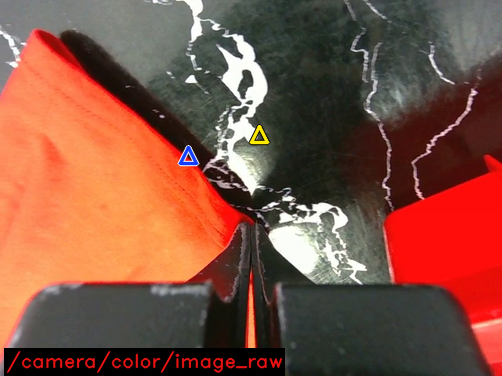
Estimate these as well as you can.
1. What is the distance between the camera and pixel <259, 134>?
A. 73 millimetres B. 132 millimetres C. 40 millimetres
B.
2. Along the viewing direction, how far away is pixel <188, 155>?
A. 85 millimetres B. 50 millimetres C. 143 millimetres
C.
